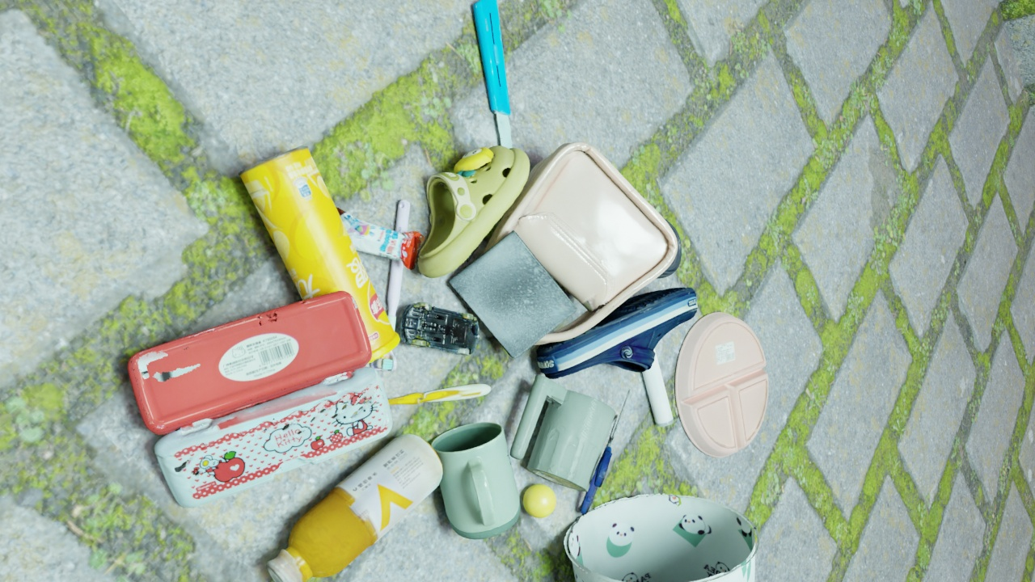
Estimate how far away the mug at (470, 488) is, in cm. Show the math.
Edge pixels: (464, 424), (490, 537)
Real span across the view ≈ 12.5 cm
Span in the image = √((490 - 464)² + (537 - 424)²) = 116 px
Focal length ≈ 740 px
Distance from the camera = focal length × real span / span in the image = 740 × 12.5 / 116 = 79.7 cm
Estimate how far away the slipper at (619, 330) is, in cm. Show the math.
Edge pixels: (545, 376), (696, 297)
Real span across the view ≈ 22.0 cm
Span in the image = √((696 - 545)² + (376 - 297)²) = 170 px
Distance from the camera = focal length × real span / span in the image = 740 × 22.0 / 170 = 95.8 cm
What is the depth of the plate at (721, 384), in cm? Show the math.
Edge pixels: (721, 312), (721, 457)
Real span across the view ≈ 22.8 cm
Span in the image = 457 - 312 = 145 px
Distance from the camera = focal length × real span / span in the image = 740 × 22.8 / 145 = 116.4 cm
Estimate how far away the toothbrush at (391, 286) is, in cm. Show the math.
Edge pixels: (400, 199), (384, 370)
Real span across the view ≈ 18.5 cm
Span in the image = √((400 - 384)² + (370 - 199)²) = 172 px
Distance from the camera = focal length × real span / span in the image = 740 × 18.5 / 172 = 79.6 cm
